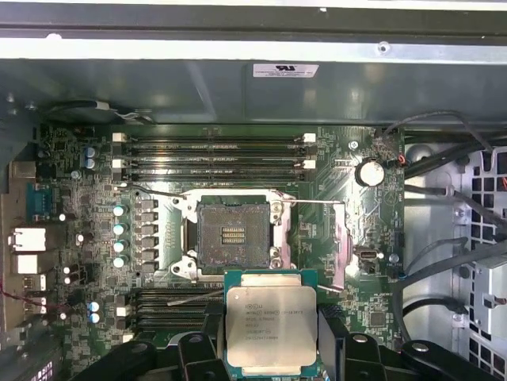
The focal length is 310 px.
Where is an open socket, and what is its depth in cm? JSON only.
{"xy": [233, 235], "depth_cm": 25.8}
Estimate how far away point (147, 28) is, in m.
0.110
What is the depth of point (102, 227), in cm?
25.7
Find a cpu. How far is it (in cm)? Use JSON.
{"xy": [272, 325], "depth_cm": 14.3}
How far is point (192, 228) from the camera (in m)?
0.258
